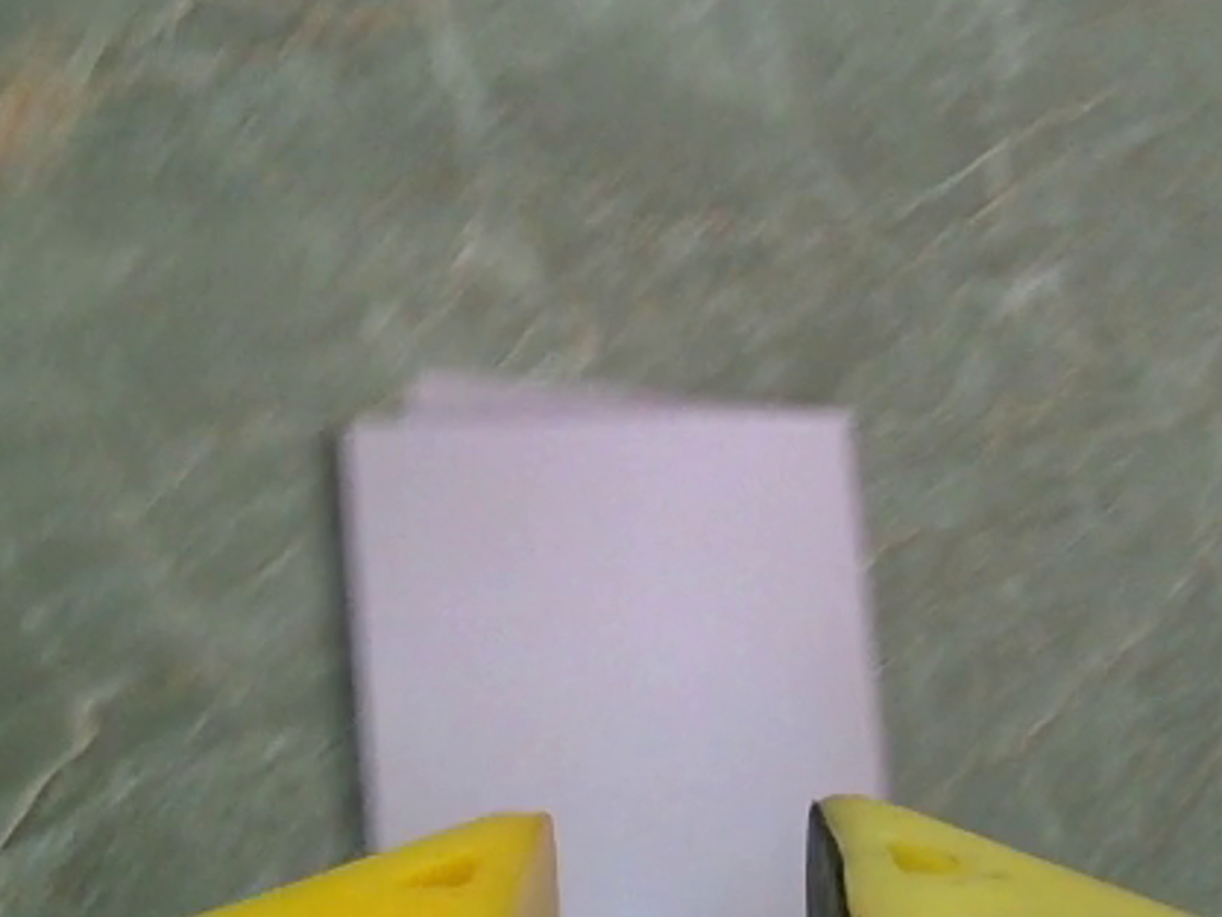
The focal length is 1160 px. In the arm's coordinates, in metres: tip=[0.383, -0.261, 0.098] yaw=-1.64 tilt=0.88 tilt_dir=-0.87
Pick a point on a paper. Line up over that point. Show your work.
Paper: at (613, 622)
Where the gripper would land: (297, 750)
Error right in the image ~ 0.052 m
Error up in the image ~ 0.016 m
Image right, in the arm's axes = (cos(yaw), sin(yaw)) = (cos(-1.64), sin(-1.64)) = (-0.069, -0.998)
Image up, in the arm's axes = (-sin(yaw), cos(yaw)) = (0.998, -0.069)
Move = error right * image right + error up * image up = 0.052 * (-0.069, -0.998) + 0.016 * (0.998, -0.069) = (0.012, -0.053) m
Goal = tip + move = (0.383, -0.261) + (0.012, -0.053) = (0.395, -0.314) m
Length of the move = sqrt(0.012**2 + (-0.053)**2) = 0.054 m
Already lined up (within 0.02 m)? 0.054 >= 0.02, so no
